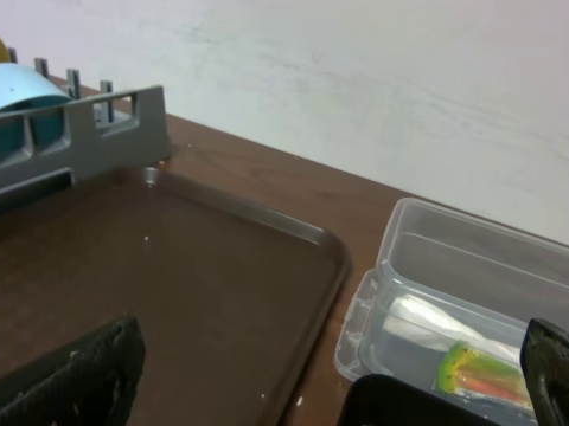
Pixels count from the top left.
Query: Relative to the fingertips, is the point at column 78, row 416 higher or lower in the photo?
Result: lower
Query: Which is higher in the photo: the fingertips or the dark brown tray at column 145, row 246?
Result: the dark brown tray at column 145, row 246
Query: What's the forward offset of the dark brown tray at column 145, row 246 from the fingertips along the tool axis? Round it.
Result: ~24 cm
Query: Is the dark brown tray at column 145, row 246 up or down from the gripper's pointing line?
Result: down
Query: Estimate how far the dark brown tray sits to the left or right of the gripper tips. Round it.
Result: left by 17 cm
